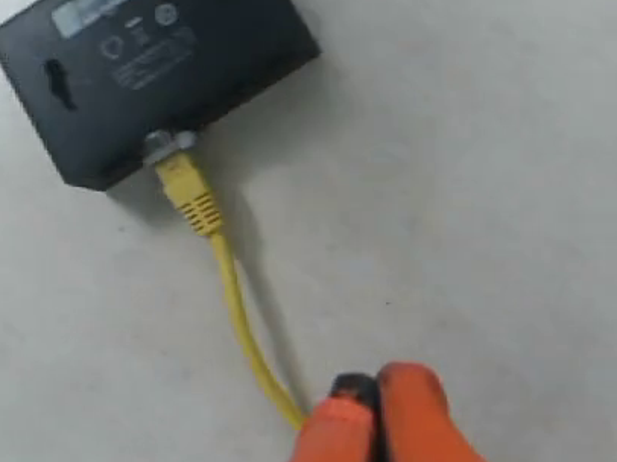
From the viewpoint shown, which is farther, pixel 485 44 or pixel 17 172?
pixel 17 172

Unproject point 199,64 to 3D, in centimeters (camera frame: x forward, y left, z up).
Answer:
(22.3, 3.2, 4.9)

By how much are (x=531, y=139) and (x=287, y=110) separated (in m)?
0.076

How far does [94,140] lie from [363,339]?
0.328 feet

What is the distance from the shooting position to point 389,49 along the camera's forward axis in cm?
23.3

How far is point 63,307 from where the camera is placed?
25.2cm

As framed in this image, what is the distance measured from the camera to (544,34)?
223mm

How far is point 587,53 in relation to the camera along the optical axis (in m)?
0.220

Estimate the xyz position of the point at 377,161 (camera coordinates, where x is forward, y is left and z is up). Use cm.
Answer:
(23.2, -2.2, 2.2)

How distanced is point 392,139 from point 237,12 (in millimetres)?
59

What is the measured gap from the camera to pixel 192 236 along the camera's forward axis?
24.4 centimetres

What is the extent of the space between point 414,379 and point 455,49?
0.144 metres

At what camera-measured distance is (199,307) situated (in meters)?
0.242

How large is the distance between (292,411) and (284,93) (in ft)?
0.326

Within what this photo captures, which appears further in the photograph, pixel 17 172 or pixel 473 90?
pixel 17 172

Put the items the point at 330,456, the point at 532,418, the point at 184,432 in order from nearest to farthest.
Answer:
the point at 330,456 → the point at 532,418 → the point at 184,432

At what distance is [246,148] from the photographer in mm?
242

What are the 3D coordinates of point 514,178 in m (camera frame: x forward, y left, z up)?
(0.222, -0.062, 0.016)

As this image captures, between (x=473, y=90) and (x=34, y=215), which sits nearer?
(x=473, y=90)

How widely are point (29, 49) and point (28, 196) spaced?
1.94 inches

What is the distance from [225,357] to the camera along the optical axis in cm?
23.9

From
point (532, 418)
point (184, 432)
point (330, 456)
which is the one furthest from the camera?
point (184, 432)

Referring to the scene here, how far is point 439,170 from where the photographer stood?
8.96 inches
